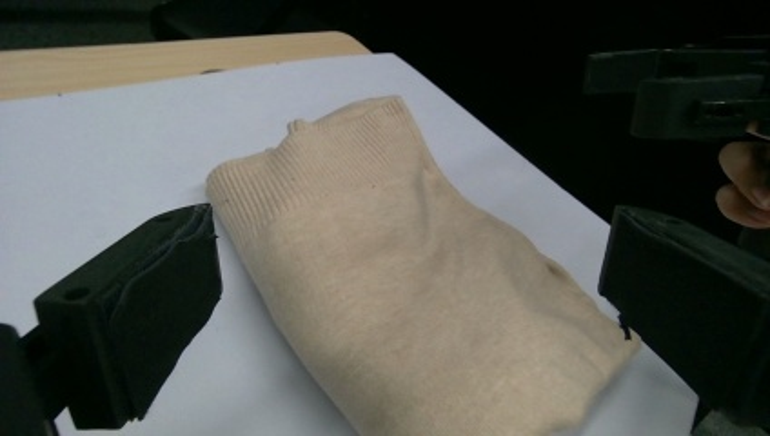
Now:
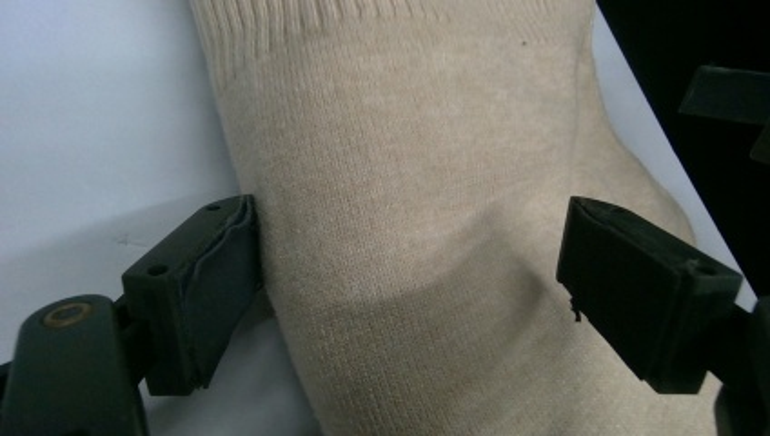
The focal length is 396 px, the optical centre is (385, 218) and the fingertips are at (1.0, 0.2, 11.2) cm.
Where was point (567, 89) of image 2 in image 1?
[408, 196]
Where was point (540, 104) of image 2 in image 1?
[385, 212]
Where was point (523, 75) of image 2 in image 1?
[374, 201]
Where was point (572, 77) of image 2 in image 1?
[411, 189]
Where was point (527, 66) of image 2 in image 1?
[376, 196]
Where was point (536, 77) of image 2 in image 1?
[383, 199]
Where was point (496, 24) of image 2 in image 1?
[354, 184]
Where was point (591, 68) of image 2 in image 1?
[438, 174]
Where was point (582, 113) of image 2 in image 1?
[433, 200]
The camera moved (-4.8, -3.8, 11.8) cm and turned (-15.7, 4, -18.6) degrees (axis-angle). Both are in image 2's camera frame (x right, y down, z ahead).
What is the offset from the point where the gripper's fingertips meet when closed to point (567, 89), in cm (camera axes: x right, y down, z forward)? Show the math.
Same point in image 1: (408, 196)
Lens distortion: small
Corrected for the turn = (408, 196) rotated by (15.7, -4, 18.6) degrees = (405, 89)
Shift in x = 405 - 567 = -162 px
Pixels from centre = 405 - 385 = 20 px
Depth = (focal length * move right - pixels from centre * move ahead) / shift = (396 * (-4.8) - 20 * 11.8) / (-162) = (-1900.8 - 236) / (-162) = -2136.8 / (-162) = 13.2 cm
Right of the camera = (x - centre x) * depth / focal length = (567 - 385) * 13.2 / 396 = 6.1 cm
Down from the camera = (y - centre y) * depth / focal length = (89 - 218) * 13.2 / 396 = -4.3 cm
From the fingertips = (right, down, depth) - fingertips = (6.1, -4.3, 13.2) - (1.0, 0.2, 11.2) = (5.1, -4.5, 2.0) cm
Would closing now pinch that exact spot? no
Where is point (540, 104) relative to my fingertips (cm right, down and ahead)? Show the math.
Same point in image 1: (385, 212)
Lens distortion: small
Corrected for the turn = (385, 212) rotated by (15.7, -4, 18.6) degrees = (377, 98)
Shift in x = 377 - 540 = -163 px
Pixels from centre = 377 - 385 = -8 px
Depth = (focal length * move right - pixels from centre * move ahead) / shift = (396 * (-4.8) - (-8) * 11.8) / (-163) = (-1900.8 - (-94.4)) / (-163) = -1806.4 / (-163) = 11.1 cm
Right of the camera = (x - centre x) * depth / focal length = (540 - 385) * 11.1 / 396 = 4.3 cm
Down from the camera = (y - centre y) * depth / focal length = (104 - 218) * 11.1 / 396 = -3.2 cm
From the fingertips = (right, down, depth) - fingertips = (4.3, -3.2, 11.1) - (1.0, 0.2, 11.2) = (3.3, -3.4, -0.1) cm
Would closing now pinch that exact spot? no
